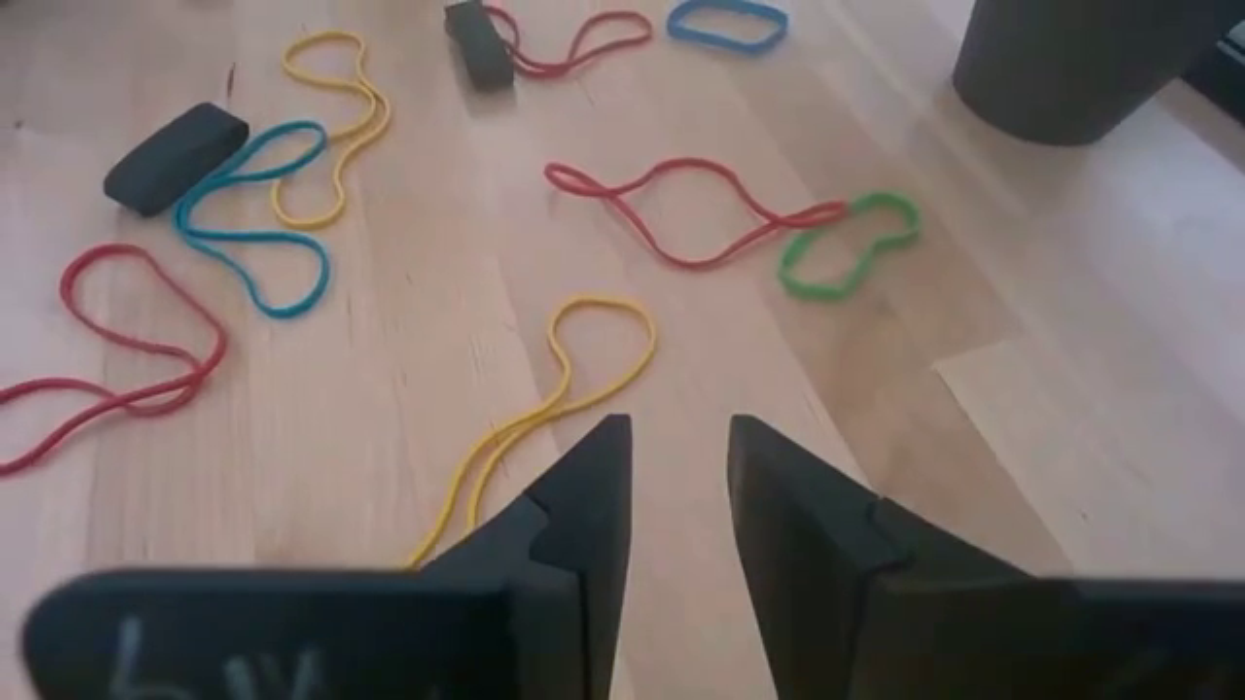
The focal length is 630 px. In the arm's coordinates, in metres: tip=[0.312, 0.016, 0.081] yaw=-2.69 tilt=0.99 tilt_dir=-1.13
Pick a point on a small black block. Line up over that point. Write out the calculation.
Small black block: at (170, 162)
Going straight down, the gripper lands at: (652, 598)
Gap right in the picture ~ -0.193 m
Gap up in the picture ~ 0.160 m
Picture right, in the arm's axes = (cos(yaw), sin(yaw)) = (cos(-2.69), sin(-2.69)) = (-0.900, -0.436)
Picture up, in the arm's axes = (-sin(yaw), cos(yaw)) = (0.436, -0.900)
Move = gap right * picture right + gap up * picture up = -0.193 * (-0.900, -0.436) + 0.160 * (0.436, -0.900) = (0.243, -0.060) m
New position = tip + move = (0.312, 0.016) + (0.243, -0.060) = (0.555, -0.044) m
Distance to move = sqrt(0.243**2 + (-0.060)**2) = 0.250 m
Lined up already (within 0.02 m)? 0.250 >= 0.02, so no
